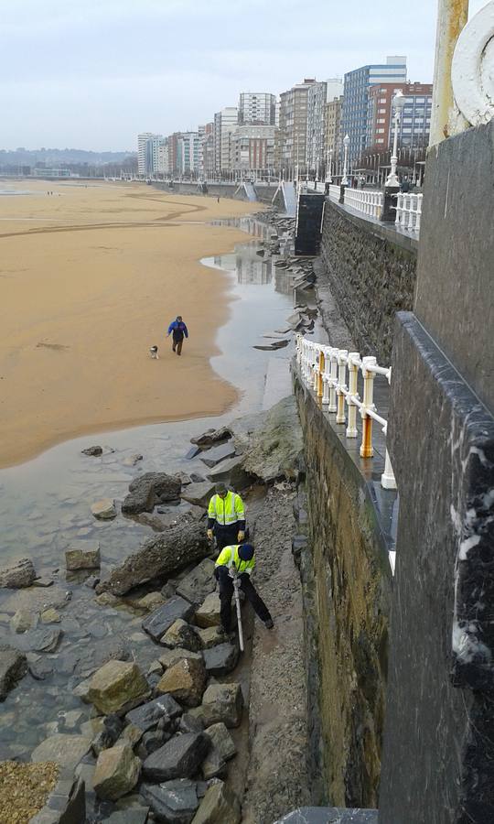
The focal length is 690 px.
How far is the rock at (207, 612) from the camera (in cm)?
773.0
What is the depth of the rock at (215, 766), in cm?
575.2
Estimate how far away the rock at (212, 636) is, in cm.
745.7
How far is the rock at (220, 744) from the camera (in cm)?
596.1
